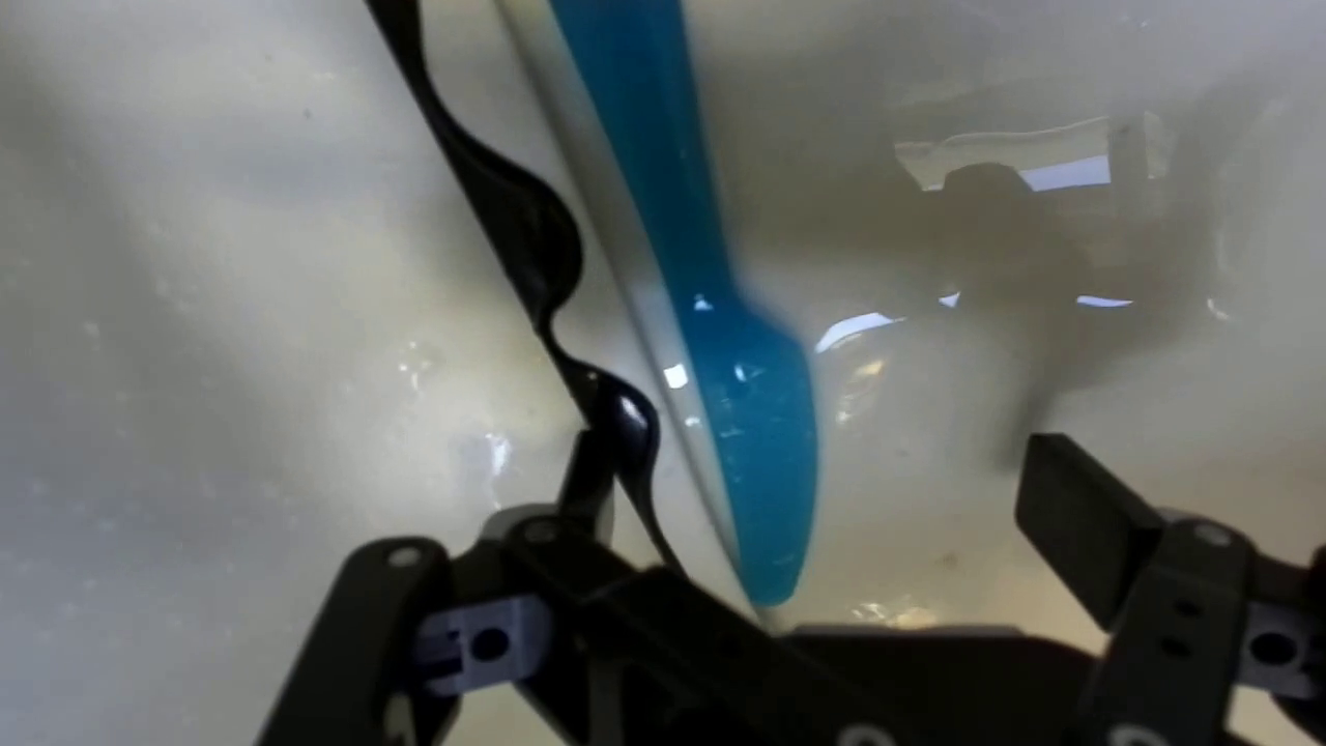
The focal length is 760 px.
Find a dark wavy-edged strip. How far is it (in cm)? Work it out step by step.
Location: (526, 221)
Edge pixels: (515, 289), (582, 255)
Span in pixels = sqrt((582 - 515)**2 + (289 - 255)**2) = 75 px
Actual span ~ 1.5 cm
Depth = focal length * actual span / span in pixels = 760 * 1.5 / 75 = 15.2 cm
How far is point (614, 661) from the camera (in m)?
0.093
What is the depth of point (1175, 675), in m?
0.078
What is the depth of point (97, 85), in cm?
11.6
